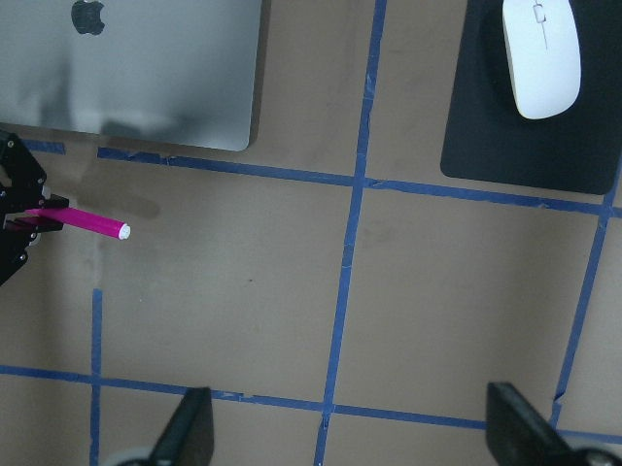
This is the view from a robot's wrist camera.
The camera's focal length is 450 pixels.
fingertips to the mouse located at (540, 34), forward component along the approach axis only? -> 24.2 cm
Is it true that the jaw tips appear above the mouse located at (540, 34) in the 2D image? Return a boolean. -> false
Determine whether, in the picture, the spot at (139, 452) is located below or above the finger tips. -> below
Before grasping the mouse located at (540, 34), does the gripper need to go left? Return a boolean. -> false
